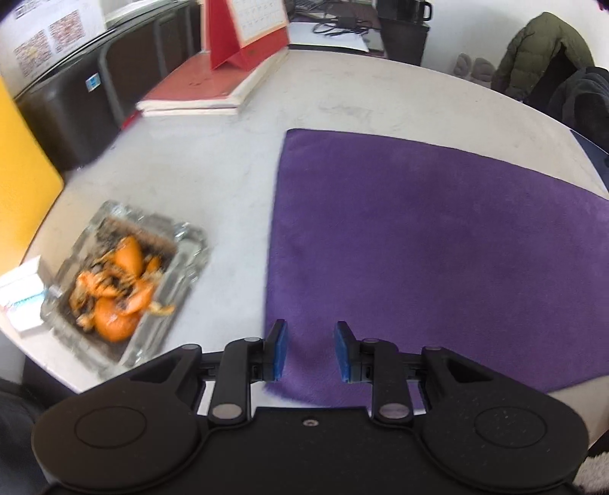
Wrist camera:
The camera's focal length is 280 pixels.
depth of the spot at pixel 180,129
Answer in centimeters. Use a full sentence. Measured from the camera, the spot at pixel 180,129 is 34.1 centimeters away.
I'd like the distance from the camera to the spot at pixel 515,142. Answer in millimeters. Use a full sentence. Measured from the camera, the spot at pixel 515,142 is 357 millimeters away.
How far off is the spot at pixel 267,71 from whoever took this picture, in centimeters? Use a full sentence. The range from the camera to the spot at pixel 267,71 is 40.0 centimeters.
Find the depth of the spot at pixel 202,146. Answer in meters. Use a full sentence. From where the picture was taken, the spot at pixel 202,146 is about 0.319 meters away.
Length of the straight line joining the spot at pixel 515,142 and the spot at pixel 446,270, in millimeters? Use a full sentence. distance from the spot at pixel 515,142 to the spot at pixel 446,270 is roughly 329 millimeters
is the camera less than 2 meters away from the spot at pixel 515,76 Yes
